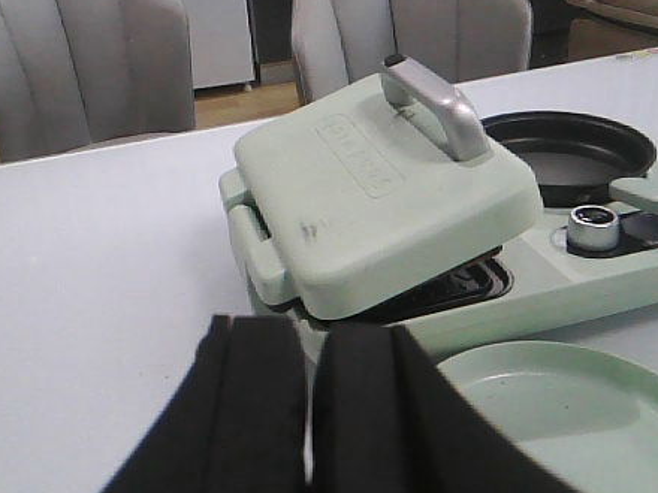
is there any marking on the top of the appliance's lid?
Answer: yeah, there's raised lettering inside a rectangular outline.
How far does the maker near (437, 218) lie from the point of view of this shot? Tell me briefly.
Answer: That's 0.439 metres.
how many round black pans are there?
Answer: there's one round black pan.
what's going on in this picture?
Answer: a pale green cooking appliance with a partly open lid sits on a white table, with a pan, a green plate and some grey chairs around it, and dark gripper fingers in front.
So how far away from us is the spot at (536, 105) in this picture? Tell me briefly.
Answer: 0.939 metres from the camera.
